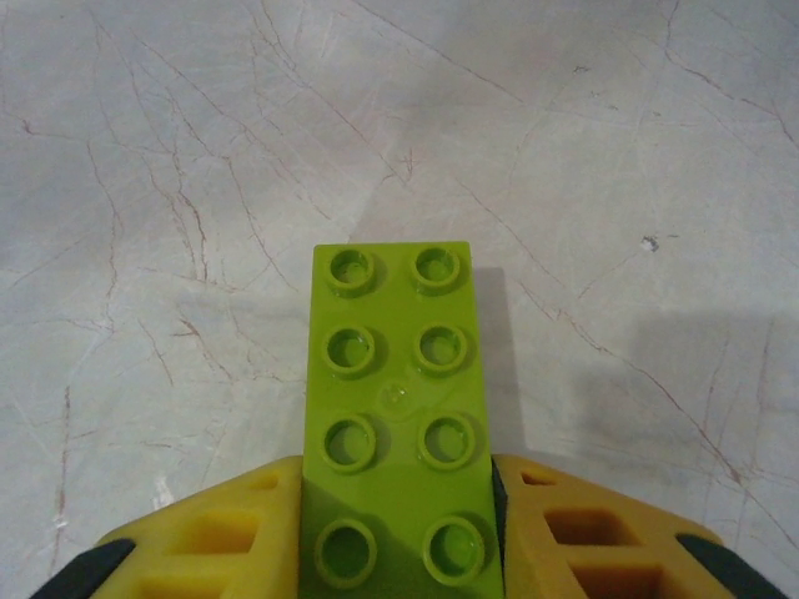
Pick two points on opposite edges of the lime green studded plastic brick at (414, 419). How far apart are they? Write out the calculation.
Physical size ~ 3.1 cm
Endpoints: (306, 419), (486, 419)
Size in pixels = 486 - 306 = 180 px
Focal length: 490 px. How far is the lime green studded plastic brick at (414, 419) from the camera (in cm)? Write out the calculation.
Distance = focal length * physical size / size in pixels = 490 * 3.1 / 180 = 8.4 cm
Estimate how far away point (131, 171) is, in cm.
13.2
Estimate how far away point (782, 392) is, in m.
0.104
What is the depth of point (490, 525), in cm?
6.5
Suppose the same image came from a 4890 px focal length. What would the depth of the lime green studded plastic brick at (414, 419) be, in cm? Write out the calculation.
Distance = focal length * physical size / size in pixels = 4890 * 3.1 / 180 = 84.2 cm
